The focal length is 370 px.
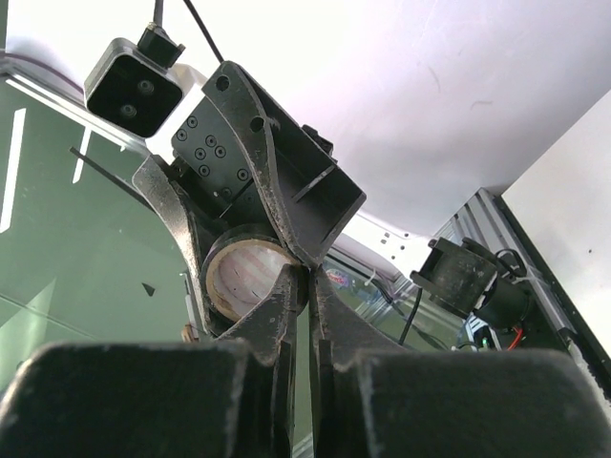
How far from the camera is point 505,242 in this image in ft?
1.932

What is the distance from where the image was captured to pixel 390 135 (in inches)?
27.84

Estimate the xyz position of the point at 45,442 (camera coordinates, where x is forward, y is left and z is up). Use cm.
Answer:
(3.0, 2.1, -1.7)

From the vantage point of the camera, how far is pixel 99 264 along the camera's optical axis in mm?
1189

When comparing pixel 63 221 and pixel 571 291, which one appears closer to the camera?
pixel 571 291

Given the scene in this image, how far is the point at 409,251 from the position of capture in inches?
19.14

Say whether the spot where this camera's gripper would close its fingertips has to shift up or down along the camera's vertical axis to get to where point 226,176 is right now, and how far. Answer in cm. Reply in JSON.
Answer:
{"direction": "up", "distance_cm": 4.6}

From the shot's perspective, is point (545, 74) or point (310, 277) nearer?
point (310, 277)

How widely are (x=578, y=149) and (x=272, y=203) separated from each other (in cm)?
59.0

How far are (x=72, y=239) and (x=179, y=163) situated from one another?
3.764 ft

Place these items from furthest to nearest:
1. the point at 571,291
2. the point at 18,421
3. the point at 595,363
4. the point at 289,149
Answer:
the point at 571,291, the point at 595,363, the point at 289,149, the point at 18,421

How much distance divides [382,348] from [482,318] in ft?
1.534

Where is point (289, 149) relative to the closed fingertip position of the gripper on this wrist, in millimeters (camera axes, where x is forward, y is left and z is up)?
(47, 8, 59)

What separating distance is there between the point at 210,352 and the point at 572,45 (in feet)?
2.483

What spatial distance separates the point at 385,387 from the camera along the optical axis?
0.038 metres

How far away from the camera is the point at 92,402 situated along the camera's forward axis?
0.103 feet

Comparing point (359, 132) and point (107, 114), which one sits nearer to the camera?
point (107, 114)

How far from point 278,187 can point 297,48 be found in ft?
1.901

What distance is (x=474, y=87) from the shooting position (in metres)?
0.639

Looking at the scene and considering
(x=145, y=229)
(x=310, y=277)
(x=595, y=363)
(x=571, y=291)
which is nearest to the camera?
(x=310, y=277)

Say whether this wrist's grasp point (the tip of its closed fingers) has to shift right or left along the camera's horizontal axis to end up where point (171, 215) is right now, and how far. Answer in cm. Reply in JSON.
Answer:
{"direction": "left", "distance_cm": 7.0}

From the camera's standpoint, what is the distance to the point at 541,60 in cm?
60.1

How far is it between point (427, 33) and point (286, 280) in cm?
62.3

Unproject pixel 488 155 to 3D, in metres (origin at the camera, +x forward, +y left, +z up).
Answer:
(0.698, -0.338, 0.139)

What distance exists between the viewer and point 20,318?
1.387 metres

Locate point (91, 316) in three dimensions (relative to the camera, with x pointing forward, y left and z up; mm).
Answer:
(1325, 779, -314)

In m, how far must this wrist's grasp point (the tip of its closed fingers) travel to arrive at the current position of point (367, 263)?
0.742
